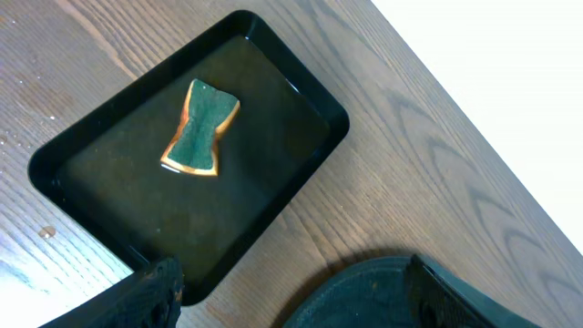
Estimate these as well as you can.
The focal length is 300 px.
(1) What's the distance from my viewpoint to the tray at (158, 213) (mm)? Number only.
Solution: 294
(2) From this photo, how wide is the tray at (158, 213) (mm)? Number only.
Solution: 276
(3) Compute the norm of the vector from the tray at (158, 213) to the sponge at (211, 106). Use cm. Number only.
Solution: 12.1
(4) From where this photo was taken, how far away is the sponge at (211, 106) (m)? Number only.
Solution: 0.305
